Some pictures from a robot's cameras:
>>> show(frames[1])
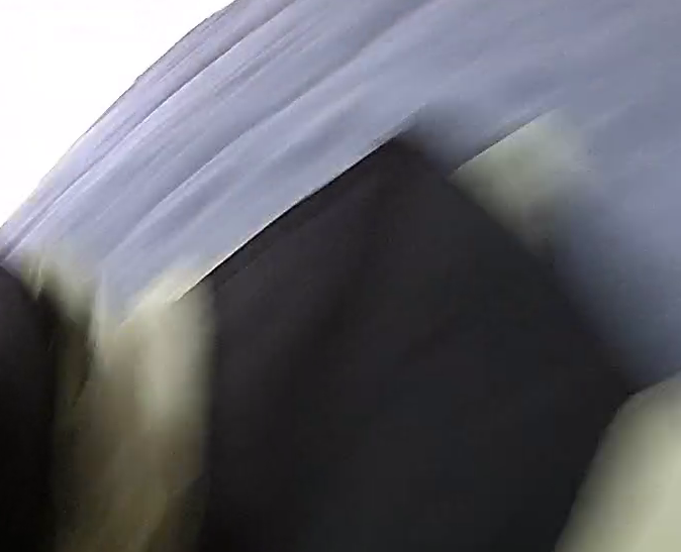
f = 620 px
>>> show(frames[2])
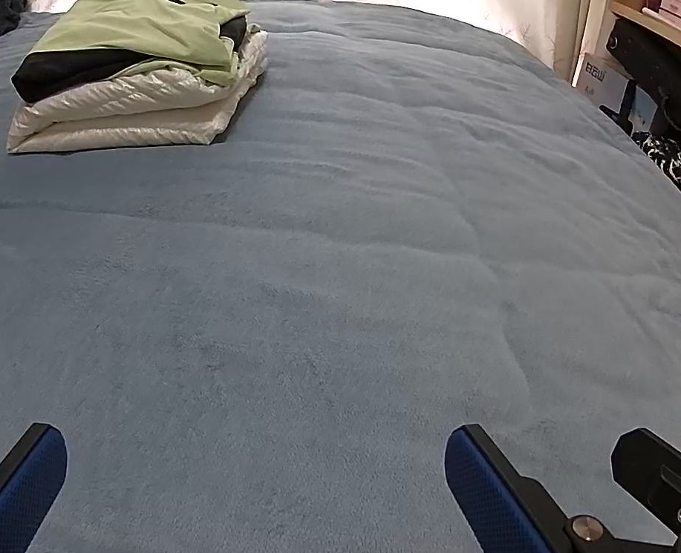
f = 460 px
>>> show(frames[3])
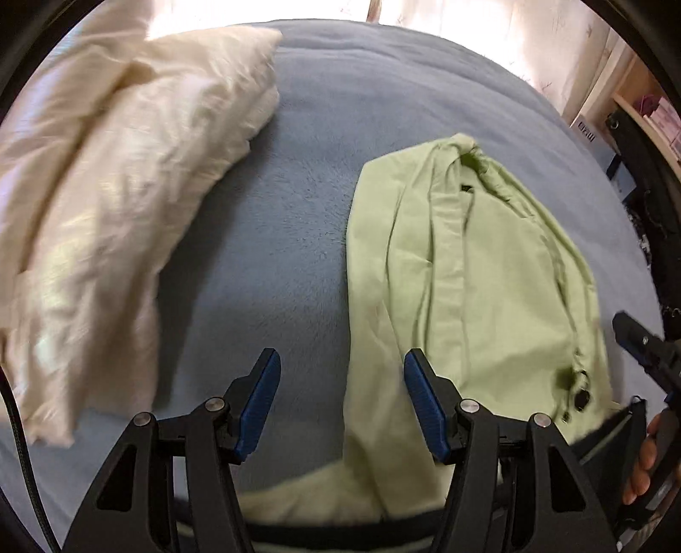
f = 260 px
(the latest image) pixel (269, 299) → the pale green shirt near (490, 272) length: 5.3 inches
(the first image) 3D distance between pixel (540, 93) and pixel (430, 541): 9.0 inches
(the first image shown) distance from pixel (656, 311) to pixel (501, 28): 10.9 inches
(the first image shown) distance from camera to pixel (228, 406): 9.6 inches
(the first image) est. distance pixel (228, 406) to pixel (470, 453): 4.5 inches
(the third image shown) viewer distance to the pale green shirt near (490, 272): 5.7 inches
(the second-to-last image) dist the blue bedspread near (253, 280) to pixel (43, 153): 13.8 inches
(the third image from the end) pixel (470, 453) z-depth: 6.5 inches
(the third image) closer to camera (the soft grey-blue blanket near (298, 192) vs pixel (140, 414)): pixel (140, 414)
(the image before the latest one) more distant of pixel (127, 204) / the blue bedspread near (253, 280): pixel (127, 204)
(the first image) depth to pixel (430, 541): 6.0 inches
